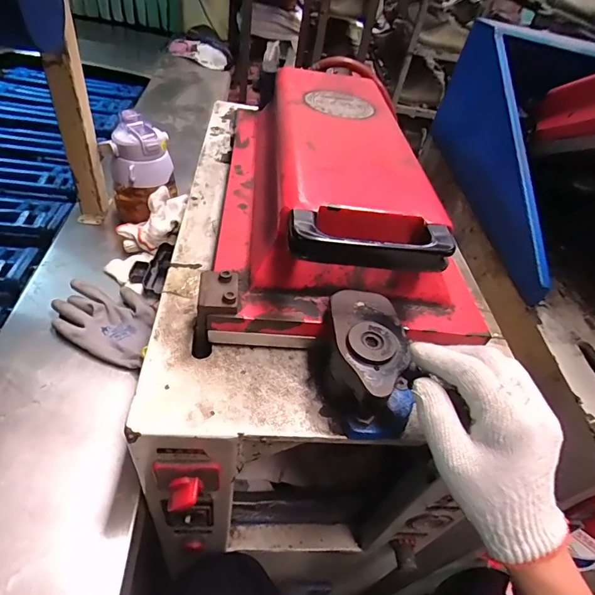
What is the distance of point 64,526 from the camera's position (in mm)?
411

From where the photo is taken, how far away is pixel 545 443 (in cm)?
28.1

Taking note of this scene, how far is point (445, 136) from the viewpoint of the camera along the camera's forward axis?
2.610 feet

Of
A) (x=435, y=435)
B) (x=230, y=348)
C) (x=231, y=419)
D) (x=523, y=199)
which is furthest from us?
(x=523, y=199)

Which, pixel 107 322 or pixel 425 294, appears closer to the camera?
pixel 425 294

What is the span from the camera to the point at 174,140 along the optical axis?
104.5 cm

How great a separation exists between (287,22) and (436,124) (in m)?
0.98

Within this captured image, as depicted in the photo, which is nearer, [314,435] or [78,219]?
[314,435]

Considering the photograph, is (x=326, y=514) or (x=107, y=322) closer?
(x=107, y=322)

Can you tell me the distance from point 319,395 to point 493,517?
16.6cm

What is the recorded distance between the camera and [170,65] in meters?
1.39

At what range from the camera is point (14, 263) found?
67.4cm

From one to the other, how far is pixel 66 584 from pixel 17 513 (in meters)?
0.09

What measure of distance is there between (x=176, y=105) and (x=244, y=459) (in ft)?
3.52

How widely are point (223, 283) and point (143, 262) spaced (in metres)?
0.32

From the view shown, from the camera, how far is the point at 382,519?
0.64 meters

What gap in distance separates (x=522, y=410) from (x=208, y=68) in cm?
151.4

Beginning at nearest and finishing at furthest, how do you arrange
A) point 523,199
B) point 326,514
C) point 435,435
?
1. point 435,435
2. point 523,199
3. point 326,514

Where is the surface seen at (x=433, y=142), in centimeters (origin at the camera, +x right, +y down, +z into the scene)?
(28.8, -32.9, 85.9)

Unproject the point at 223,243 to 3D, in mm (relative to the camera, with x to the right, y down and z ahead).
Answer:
(-84, -61, 456)

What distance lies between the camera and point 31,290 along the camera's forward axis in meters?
0.60

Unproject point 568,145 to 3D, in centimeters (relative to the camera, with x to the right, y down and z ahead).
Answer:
(47.4, -26.5, 70.9)

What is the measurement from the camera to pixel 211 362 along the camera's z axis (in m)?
0.39
